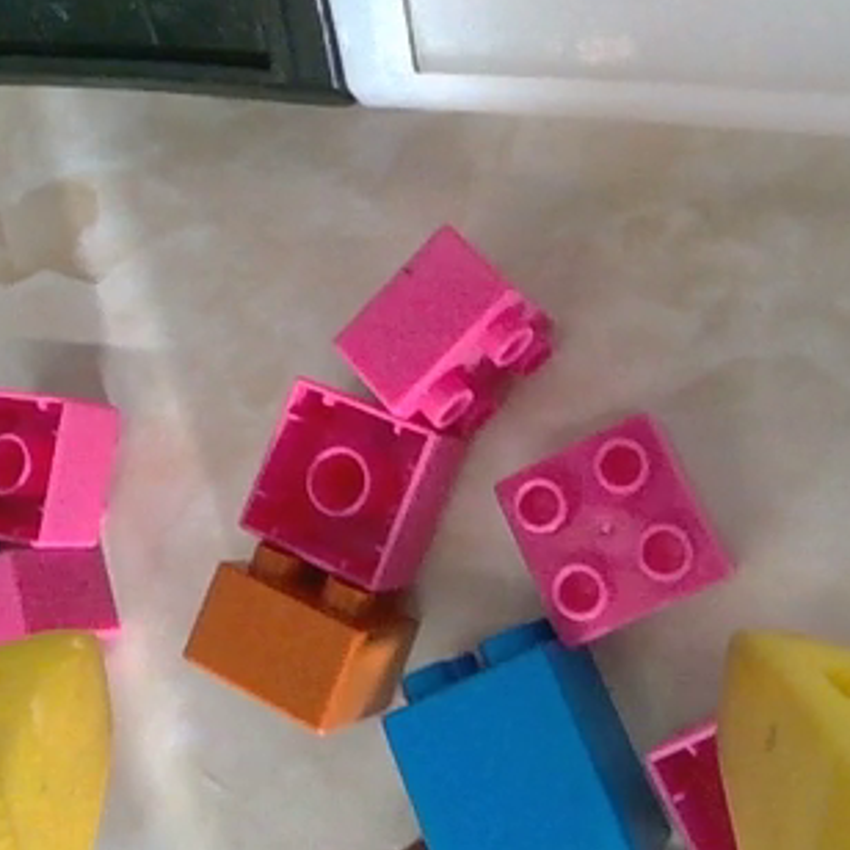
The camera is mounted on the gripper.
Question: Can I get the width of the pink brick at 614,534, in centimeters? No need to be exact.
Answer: 3 centimeters

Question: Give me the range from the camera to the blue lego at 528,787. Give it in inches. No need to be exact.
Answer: 7 inches, roughly.

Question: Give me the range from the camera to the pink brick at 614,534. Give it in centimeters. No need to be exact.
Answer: The depth is 19 centimeters.

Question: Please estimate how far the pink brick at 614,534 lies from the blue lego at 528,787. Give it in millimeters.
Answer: Best guess: 44 millimeters.

